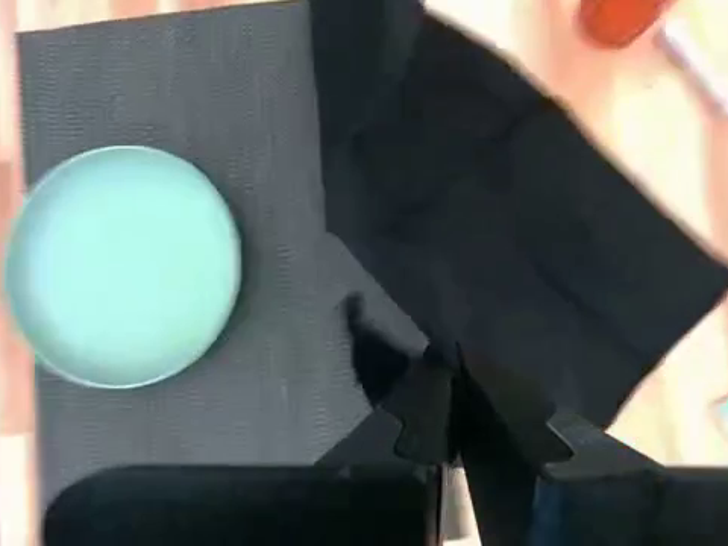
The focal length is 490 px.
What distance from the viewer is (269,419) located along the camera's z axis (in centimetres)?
42.0

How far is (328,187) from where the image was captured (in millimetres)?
427

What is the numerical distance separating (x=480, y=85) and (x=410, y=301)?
0.194 metres

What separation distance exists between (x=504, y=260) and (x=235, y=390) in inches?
9.84

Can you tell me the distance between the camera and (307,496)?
3.5 centimetres

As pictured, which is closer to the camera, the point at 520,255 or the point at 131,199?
the point at 520,255

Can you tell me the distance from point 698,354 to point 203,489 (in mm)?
457

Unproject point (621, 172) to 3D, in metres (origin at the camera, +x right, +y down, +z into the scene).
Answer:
(0.217, -0.085, 0.400)

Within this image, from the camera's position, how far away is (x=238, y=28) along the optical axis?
0.454 metres

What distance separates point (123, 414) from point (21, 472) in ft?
0.333

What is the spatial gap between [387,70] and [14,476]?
0.473m

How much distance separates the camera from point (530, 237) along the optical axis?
0.398 metres

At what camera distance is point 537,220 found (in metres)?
0.399

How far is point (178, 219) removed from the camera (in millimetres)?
432

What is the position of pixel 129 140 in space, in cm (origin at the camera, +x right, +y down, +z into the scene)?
(-20.8, -11.9, 45.5)

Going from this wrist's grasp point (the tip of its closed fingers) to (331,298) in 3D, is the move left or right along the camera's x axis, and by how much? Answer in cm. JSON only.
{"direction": "left", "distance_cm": 4.5}

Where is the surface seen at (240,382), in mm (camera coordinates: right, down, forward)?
(-104, 93, 426)

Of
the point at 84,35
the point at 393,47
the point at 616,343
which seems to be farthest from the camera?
the point at 84,35

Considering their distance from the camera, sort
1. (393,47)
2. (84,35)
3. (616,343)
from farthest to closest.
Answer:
(84,35)
(393,47)
(616,343)

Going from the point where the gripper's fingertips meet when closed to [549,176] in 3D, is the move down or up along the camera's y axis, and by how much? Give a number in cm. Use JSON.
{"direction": "up", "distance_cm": 10.0}

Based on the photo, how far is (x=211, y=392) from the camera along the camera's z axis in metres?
0.428

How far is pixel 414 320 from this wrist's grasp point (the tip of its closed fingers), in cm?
29.7

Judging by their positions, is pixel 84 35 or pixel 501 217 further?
pixel 84 35

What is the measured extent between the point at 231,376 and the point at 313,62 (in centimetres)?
28.3

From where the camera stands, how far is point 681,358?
387 mm

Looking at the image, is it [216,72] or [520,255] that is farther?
[216,72]

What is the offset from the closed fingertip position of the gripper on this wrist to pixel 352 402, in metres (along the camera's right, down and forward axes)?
(-0.027, 0.089, 0.306)
